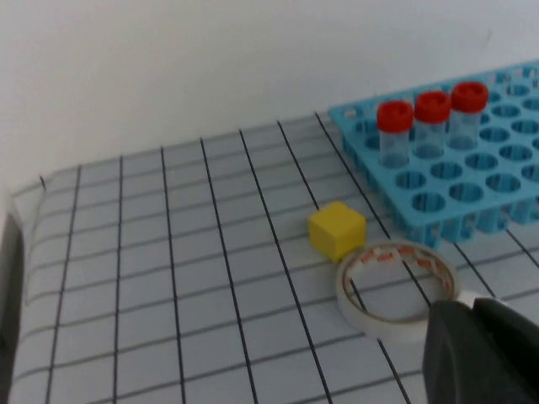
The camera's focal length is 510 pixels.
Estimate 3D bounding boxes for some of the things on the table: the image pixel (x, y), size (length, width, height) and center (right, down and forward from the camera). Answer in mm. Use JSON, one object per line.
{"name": "yellow cube", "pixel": [336, 230], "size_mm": [39, 37, 38], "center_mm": [61, 32, 459]}

